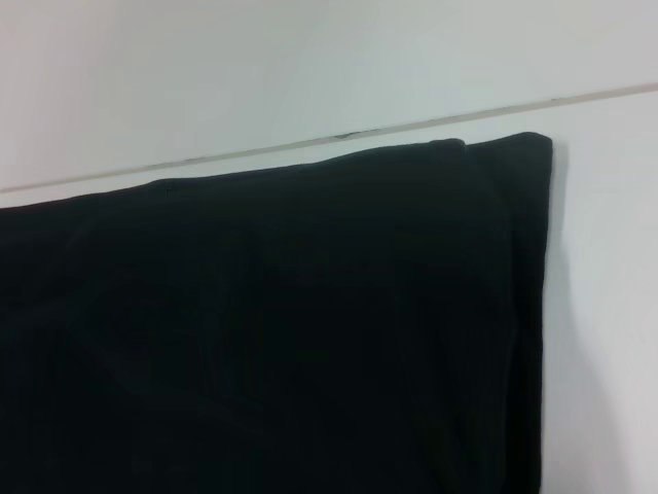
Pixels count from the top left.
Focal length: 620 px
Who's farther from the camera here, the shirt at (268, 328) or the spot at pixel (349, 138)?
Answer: spot at pixel (349, 138)
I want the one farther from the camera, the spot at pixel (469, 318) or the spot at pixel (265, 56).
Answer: spot at pixel (265, 56)
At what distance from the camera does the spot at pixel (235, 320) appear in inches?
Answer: 12.1
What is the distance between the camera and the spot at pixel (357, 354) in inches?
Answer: 10.6
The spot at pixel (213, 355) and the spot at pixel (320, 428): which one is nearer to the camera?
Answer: spot at pixel (320, 428)
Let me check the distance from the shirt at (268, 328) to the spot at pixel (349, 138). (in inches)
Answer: 5.1
